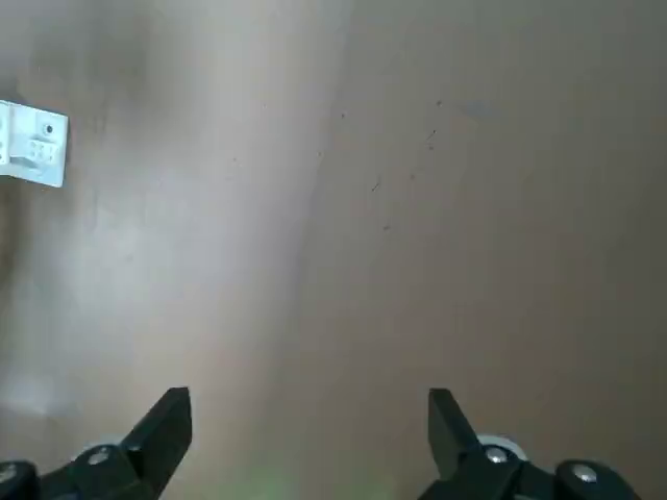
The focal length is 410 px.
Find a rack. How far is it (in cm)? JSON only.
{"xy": [31, 146], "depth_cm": 54.2}
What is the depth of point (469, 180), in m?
0.526
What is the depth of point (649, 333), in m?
0.547
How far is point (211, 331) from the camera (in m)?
0.600
